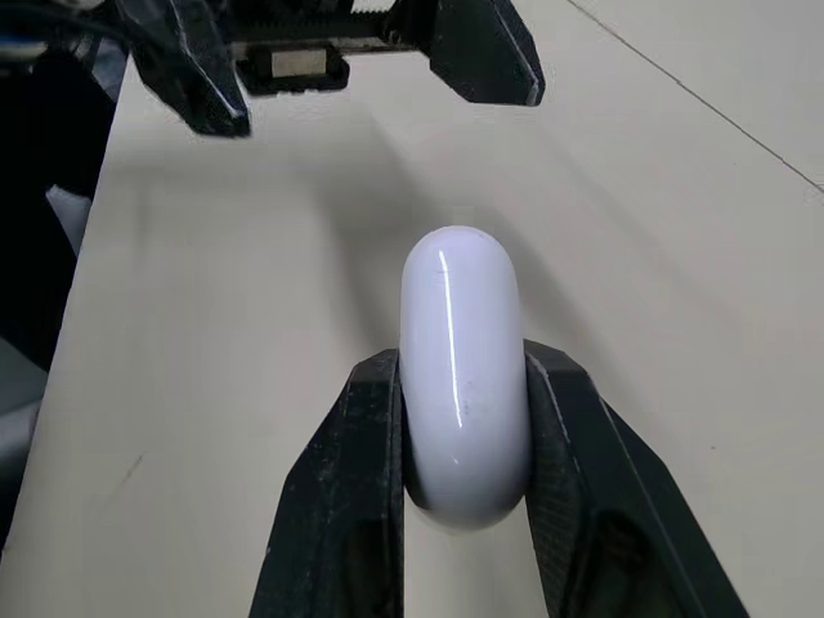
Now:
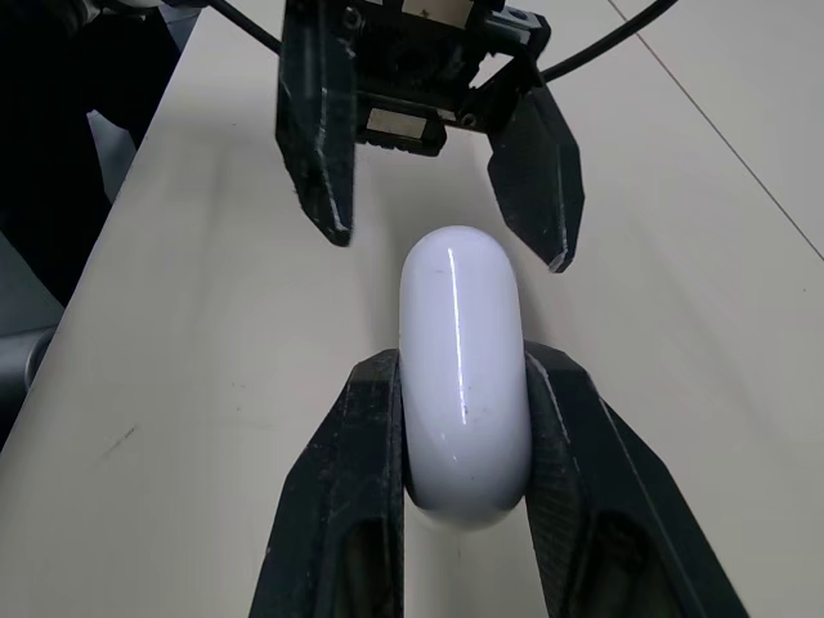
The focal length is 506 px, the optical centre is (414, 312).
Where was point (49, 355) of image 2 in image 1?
[44, 408]
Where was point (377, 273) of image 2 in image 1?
[347, 261]
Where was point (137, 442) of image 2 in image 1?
[146, 468]
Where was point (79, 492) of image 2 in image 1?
[99, 527]
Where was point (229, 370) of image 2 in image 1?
[222, 382]
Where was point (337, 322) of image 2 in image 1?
[317, 315]
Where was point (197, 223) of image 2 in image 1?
[163, 254]
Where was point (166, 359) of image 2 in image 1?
[159, 386]
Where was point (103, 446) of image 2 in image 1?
[114, 479]
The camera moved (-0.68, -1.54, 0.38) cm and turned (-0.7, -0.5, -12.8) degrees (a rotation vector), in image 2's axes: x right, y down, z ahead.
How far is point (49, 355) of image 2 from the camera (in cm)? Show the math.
In image 1: (44, 408)
Lens distortion: small
Without the rotation = (44, 408) rotated by (0.7, 0.5, 12.8) degrees = (40, 318)
Shift in y = 318 - 355 = -37 px
Pixels from centre = 318 - 312 = 6 px
Depth = (focal length * move down - pixels from centre * move ahead) / shift = (506 * (-1.54) - 6 * 0.38) / (-37) = (-779.24 - 2.28) / (-37) = -781.52 / (-37) = 21.1 cm
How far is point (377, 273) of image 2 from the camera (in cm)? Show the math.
In image 1: (347, 261)
Lens distortion: small
Without the rotation = (347, 261) rotated by (0.7, 0.5, 12.8) degrees = (365, 242)
Shift in y = 242 - 273 = -31 px
Pixels from centre = 242 - 312 = -70 px
Depth = (focal length * move down - pixels from centre * move ahead) / shift = (506 * (-1.54) - (-70) * 0.38) / (-31) = (-779.24 - (-26.6)) / (-31) = -752.64 / (-31) = 24.3 cm
